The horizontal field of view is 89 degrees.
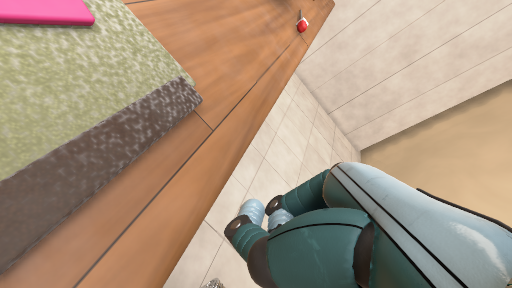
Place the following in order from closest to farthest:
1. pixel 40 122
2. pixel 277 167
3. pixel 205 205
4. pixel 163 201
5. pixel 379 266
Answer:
pixel 379 266 < pixel 40 122 < pixel 163 201 < pixel 205 205 < pixel 277 167

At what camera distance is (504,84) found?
7.287 ft

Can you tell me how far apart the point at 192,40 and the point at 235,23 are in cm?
12.0

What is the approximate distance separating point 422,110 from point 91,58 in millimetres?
2833

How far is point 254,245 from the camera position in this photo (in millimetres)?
99

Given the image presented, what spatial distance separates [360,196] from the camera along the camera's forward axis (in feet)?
0.286

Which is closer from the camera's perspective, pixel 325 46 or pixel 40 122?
pixel 40 122

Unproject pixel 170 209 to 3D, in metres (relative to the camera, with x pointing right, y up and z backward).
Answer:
(-0.055, -0.042, -0.168)

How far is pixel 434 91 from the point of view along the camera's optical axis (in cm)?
233.3

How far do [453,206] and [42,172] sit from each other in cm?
16.4

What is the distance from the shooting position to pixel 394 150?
256.8cm

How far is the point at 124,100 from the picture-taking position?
0.575ft

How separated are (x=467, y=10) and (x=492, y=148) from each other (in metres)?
1.050

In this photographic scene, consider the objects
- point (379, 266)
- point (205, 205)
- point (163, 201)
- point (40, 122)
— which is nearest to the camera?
point (379, 266)

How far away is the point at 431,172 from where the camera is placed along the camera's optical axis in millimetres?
2040

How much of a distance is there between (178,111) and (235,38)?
18.8cm

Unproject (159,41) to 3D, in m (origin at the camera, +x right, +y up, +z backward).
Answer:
(-0.087, 0.093, -0.236)

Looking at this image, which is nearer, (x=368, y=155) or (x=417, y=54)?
(x=417, y=54)

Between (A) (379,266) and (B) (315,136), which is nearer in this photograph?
(A) (379,266)

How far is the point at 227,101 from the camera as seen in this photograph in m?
0.269

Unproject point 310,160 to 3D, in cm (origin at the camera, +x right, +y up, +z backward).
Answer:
(41.5, -12.6, -199.5)

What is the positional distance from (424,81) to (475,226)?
8.989 feet

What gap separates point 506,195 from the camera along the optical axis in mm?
1527
